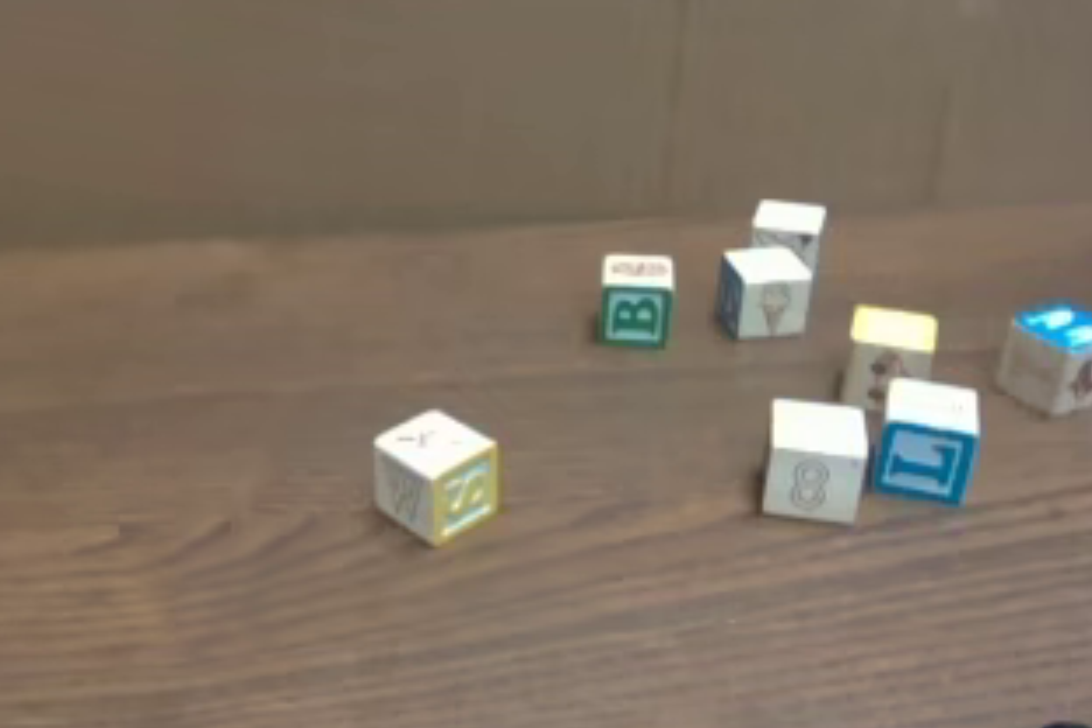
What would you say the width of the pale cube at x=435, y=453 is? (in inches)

1.6

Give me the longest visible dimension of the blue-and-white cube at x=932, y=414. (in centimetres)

4.1

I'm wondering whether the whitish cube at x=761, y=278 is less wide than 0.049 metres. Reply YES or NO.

YES

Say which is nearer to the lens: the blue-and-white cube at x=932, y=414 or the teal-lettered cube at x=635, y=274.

blue-and-white cube

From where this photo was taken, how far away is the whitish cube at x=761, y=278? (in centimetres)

48.4

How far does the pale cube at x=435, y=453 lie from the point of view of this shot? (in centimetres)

37.9

